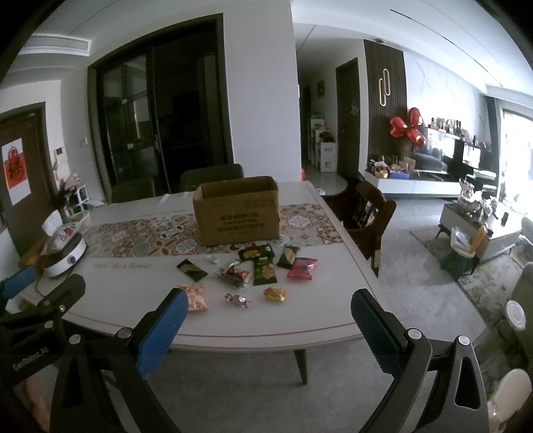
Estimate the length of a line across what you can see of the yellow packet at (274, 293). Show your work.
Real size ≈ 4.7 cm
Edge pixels: (263, 293), (286, 295)
Size in the image = √((286 - 263)² + (295 - 293)²) = 23 px
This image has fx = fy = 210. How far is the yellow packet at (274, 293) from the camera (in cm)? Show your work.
Distance from the camera = focal length × real size / size in the image = 210 × 4.7 / 23 = 42.9 cm
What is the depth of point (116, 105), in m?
1.36
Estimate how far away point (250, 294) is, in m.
0.42
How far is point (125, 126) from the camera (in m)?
1.50
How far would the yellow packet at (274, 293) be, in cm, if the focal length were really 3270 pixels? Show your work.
Distance from the camera = focal length × real size / size in the image = 3270 × 4.7 / 23 = 668.2 cm
